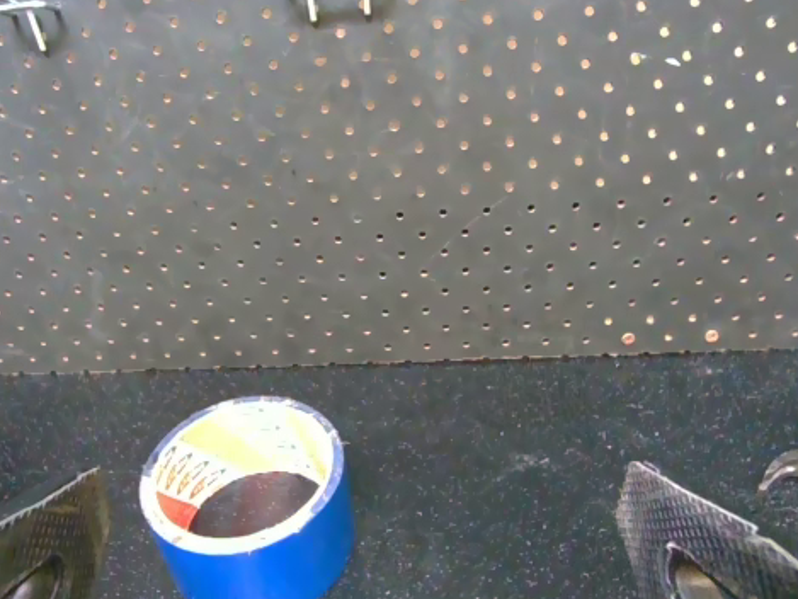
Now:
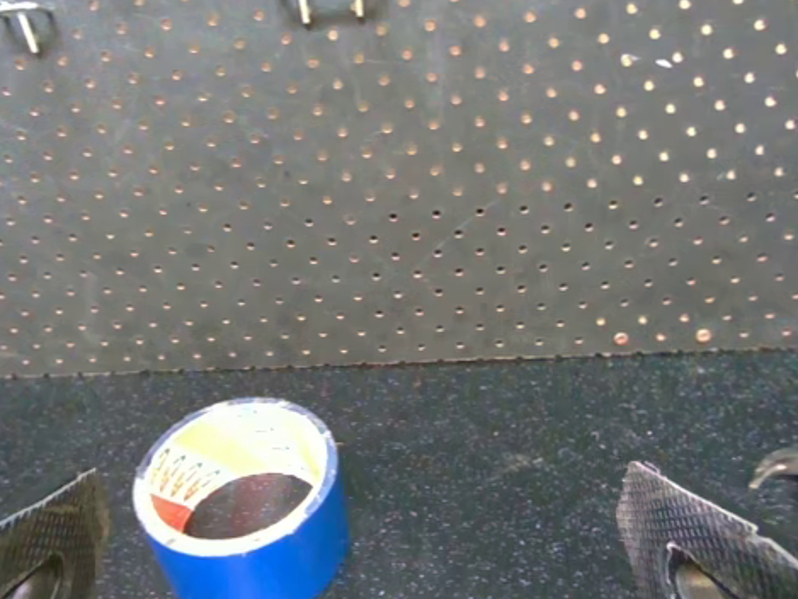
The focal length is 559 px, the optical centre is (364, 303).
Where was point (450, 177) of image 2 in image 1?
[457, 176]
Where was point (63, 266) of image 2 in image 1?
[70, 264]
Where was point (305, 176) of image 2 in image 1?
[312, 174]
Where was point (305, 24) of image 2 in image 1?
[312, 22]
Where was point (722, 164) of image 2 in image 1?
[731, 163]
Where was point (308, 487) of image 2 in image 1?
[314, 486]
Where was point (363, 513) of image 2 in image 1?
[369, 512]
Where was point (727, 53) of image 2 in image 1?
[737, 51]
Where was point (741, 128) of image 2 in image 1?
[751, 127]
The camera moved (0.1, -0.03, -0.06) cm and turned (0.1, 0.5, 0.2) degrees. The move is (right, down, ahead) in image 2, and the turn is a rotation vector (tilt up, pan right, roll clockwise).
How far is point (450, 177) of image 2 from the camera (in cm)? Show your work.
Same point in image 1: (457, 176)
Lens distortion: small
Without the rotation = (457, 176) rotated by (-0.1, -0.5, -0.2) degrees = (452, 177)
Shift in x = 452 - 450 = 2 px, too small to triangulate
Depth by eye ≈ 32.0 cm
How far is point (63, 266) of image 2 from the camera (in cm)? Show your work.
Same point in image 1: (70, 264)
Lens distortion: small
Without the rotation = (70, 264) rotated by (-0.1, -0.5, -0.2) degrees = (64, 266)
Shift in x = 64 - 63 = 1 px, too small to triangulate
Depth by eye ≈ 36.7 cm
